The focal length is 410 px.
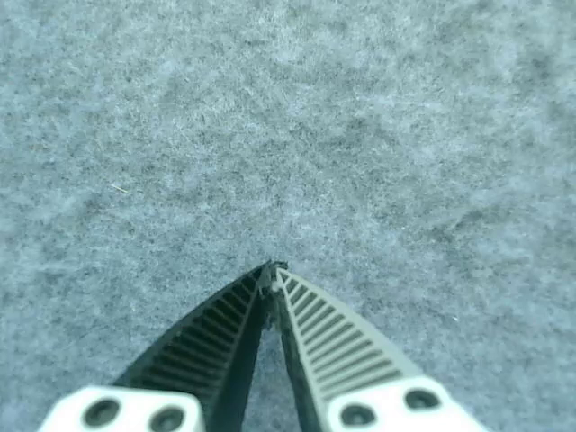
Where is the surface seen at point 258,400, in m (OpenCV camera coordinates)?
(-0.009, 0.060, 0.131)

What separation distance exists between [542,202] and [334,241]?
6.9 cm

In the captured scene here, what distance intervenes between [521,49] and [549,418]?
0.399 feet

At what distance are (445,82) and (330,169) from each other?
4.9 centimetres

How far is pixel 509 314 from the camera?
13.1 centimetres

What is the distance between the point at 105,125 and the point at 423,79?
11.2cm

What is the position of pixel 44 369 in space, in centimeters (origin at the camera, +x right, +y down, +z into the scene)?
(-8.1, 5.2, 13.6)

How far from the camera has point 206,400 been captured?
0.256 ft

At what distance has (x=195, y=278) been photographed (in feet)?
0.448

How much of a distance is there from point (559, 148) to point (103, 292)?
6.29 inches

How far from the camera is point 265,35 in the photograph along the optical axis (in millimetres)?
144

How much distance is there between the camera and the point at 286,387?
5.16 inches

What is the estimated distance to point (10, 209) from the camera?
142 mm

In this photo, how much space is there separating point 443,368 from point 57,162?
147 millimetres

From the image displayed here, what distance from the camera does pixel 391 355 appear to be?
0.089 meters

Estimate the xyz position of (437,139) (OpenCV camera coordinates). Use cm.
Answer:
(5.1, -2.5, 13.7)

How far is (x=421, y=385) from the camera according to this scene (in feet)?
0.254

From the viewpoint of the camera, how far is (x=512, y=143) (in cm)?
13.6
